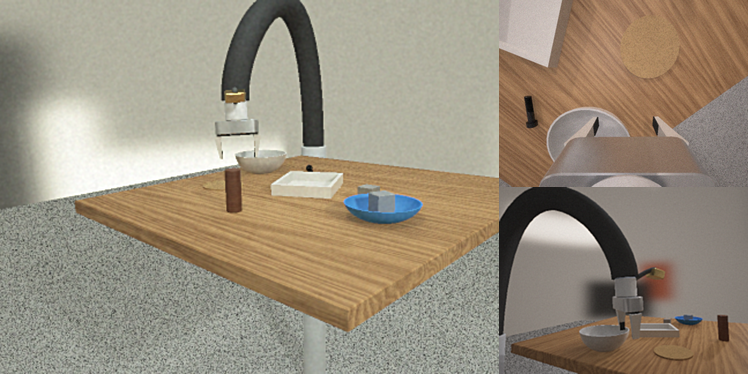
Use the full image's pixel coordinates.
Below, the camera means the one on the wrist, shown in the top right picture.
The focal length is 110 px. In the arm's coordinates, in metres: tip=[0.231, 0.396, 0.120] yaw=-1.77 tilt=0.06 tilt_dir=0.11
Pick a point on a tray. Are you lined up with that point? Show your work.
Tray: pixel (534, 28)
Going straight down, the gripper lands at: (626, 108)
Error right in the picture: about -0.156 m
Error up in the picture: about 0.149 m
Picture right, in the arm's axes = (cos(yaw), sin(yaw)) = (cos(-1.77), sin(-1.77)) = (-0.198, -0.980)
Picture up, in the arm's axes = (-sin(yaw), cos(yaw)) = (0.980, -0.198)
Move = error right * picture right + error up * picture up = -0.156 * (-0.198, -0.980) + 0.149 * (0.980, -0.198) = (0.177, 0.123) m
New position = tip + move = (0.231, 0.396) + (0.177, 0.123) = (0.408, 0.519) m
Distance to move = sqrt(0.177^2 + 0.123^2) = 0.216 m
Lined up (within 0.02 m)? 0.216 >= 0.02, so no
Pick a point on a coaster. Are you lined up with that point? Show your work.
Coaster: pixel (649, 46)
Going straight down, the gripper lands at: (626, 108)
Error right in the picture: about 0.043 m
Error up in the picture: about 0.116 m
Picture right, in the arm's axes = (cos(yaw), sin(yaw)) = (cos(-1.77), sin(-1.77)) = (-0.198, -0.980)
Picture up, in the arm's axes = (-sin(yaw), cos(yaw)) = (0.980, -0.198)
Move = error right * picture right + error up * picture up = 0.043 * (-0.198, -0.980) + 0.116 * (0.980, -0.198) = (0.105, -0.065) m
New position = tip + move = (0.231, 0.396) + (0.105, -0.065) = (0.336, 0.331) m
Distance to move = sqrt(0.105^2 + (-0.065)^2) = 0.123 m
Lined up (within 0.02 m)? 0.123 >= 0.02, so no
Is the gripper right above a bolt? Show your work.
Bolt: pixel (530, 112)
Going straight down, the gripper lands at: (626, 108)
Error right in the picture: about -0.189 m
Error up in the picture: about -0.002 m
Picture right, in the arm's axes = (cos(yaw), sin(yaw)) = (cos(-1.77), sin(-1.77)) = (-0.198, -0.980)
Picture up, in the arm's axes = (-sin(yaw), cos(yaw)) = (0.980, -0.198)
Move = error right * picture right + error up * picture up = -0.189 * (-0.198, -0.980) + (-0.002) * (0.980, -0.198) = (0.035, 0.186) m
New position = tip + move = (0.231, 0.396) + (0.035, 0.186) = (0.266, 0.582) m
Distance to move = sqrt(0.035^2 + 0.186^2) = 0.189 m
Lined up (within 0.02 m)? 0.189 >= 0.02, so no
